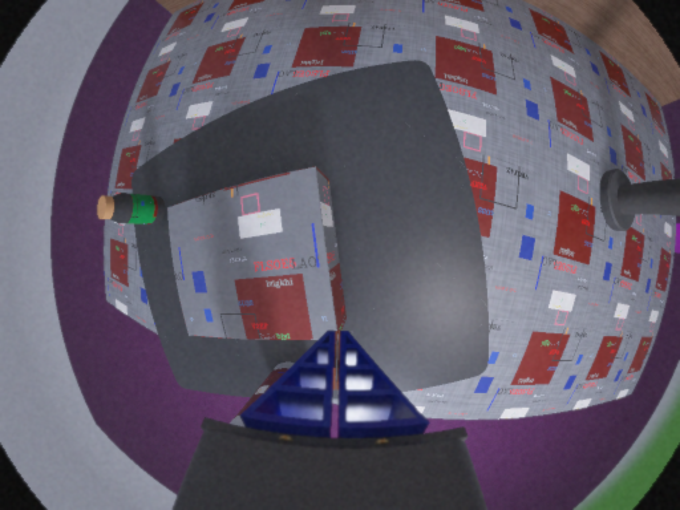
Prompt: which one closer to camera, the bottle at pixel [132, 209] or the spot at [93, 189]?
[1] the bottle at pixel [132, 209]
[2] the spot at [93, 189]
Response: 1

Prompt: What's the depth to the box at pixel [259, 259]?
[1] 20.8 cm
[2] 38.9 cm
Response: 1

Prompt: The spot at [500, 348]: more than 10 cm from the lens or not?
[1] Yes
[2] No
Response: 1

